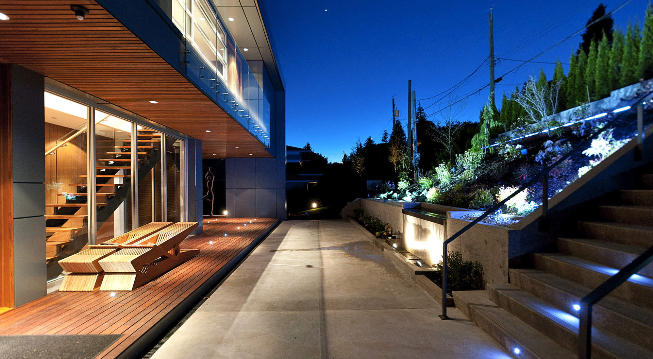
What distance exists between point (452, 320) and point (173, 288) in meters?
3.76

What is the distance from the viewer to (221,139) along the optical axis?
9172mm

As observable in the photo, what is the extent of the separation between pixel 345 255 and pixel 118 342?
4.84m

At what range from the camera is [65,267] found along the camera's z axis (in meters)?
4.20

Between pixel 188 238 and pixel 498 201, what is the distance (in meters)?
7.85

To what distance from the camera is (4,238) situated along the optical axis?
3.62 metres

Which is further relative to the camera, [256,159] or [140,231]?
[256,159]

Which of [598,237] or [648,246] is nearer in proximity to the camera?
[648,246]

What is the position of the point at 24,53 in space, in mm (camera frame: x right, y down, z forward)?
(-3307, -1377, 3295)

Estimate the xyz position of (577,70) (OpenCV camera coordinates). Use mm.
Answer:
(9141, -3980, 10945)

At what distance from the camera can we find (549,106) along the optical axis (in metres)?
11.0

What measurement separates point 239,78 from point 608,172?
7161mm

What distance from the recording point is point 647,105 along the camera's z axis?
408 centimetres

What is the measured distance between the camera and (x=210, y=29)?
5.45 metres

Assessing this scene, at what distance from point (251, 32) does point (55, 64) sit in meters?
6.85

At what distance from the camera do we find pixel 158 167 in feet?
25.3

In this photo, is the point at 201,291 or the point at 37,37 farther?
the point at 201,291

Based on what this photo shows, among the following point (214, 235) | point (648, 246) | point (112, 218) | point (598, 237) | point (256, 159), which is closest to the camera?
point (648, 246)

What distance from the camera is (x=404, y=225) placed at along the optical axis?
766 centimetres

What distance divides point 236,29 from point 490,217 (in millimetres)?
8888

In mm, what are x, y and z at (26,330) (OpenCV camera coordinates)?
(-3086, 1556, 3096)

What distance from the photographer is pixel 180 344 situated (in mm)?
3020

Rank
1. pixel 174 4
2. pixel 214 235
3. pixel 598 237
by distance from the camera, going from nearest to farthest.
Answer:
1. pixel 598 237
2. pixel 174 4
3. pixel 214 235
